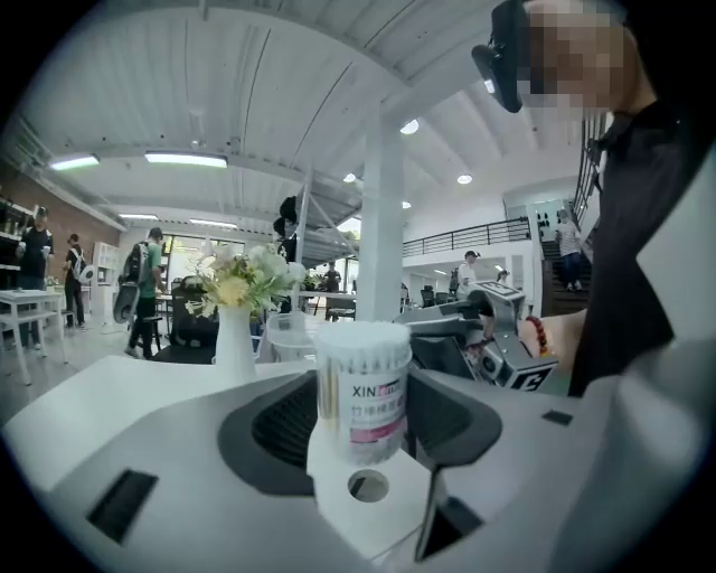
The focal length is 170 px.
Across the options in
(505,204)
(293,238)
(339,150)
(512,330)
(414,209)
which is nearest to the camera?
(512,330)

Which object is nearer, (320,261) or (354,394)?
(354,394)

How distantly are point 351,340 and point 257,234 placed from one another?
18.242 ft

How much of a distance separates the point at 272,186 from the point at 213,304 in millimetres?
3346

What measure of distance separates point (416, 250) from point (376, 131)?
640.1 cm

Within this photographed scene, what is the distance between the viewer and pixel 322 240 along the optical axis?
4.262 ft

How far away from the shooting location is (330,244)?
1420mm

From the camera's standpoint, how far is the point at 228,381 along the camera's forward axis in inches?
10.97

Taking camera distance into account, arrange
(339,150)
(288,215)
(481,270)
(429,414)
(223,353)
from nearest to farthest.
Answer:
(429,414) → (223,353) → (288,215) → (339,150) → (481,270)

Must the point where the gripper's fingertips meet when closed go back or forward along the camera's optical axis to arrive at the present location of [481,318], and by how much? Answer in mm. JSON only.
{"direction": "forward", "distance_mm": 65}

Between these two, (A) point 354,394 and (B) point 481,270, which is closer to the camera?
(A) point 354,394

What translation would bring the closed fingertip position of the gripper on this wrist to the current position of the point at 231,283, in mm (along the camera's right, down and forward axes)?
(-244, -61, 160)

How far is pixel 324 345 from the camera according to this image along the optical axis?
75 mm

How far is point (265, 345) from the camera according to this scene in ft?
3.542

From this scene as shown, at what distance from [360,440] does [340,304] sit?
2.538 m

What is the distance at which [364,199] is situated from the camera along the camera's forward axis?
1.239 metres

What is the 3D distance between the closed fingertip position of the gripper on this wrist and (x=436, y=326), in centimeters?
9.9

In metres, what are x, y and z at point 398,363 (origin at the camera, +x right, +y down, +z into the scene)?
(0.019, 0.035, 0.073)

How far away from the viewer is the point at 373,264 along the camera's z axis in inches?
43.43

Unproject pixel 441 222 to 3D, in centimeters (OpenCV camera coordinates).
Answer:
(324.5, -257.6, 599.6)

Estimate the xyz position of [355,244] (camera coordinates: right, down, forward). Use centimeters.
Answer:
(-2.6, -34.0, 130.2)

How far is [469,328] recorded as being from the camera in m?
0.172

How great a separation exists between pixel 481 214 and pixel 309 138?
581.4 centimetres

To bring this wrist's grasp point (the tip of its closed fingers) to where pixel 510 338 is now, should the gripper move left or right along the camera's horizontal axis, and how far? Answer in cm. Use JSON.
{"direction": "right", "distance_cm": 15.1}

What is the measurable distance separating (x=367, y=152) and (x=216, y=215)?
4134 millimetres

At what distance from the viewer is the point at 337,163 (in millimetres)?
2010

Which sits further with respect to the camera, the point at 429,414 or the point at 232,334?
the point at 232,334
